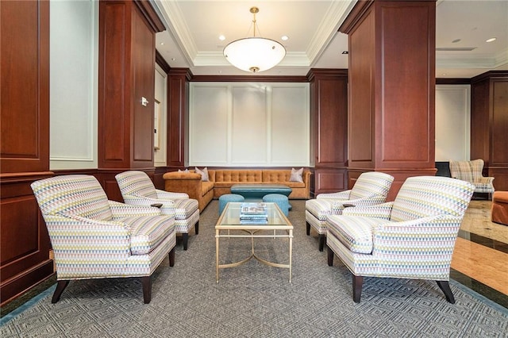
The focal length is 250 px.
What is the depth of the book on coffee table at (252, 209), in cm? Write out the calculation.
Edge pixels: (240, 209), (267, 209)
Physical size ≈ 26.5 cm
Size in pixels = 267 - 240 = 27 px
Depth = focal length · physical size / size in pixels = 250 · 26.5 / 27 = 245.4 cm
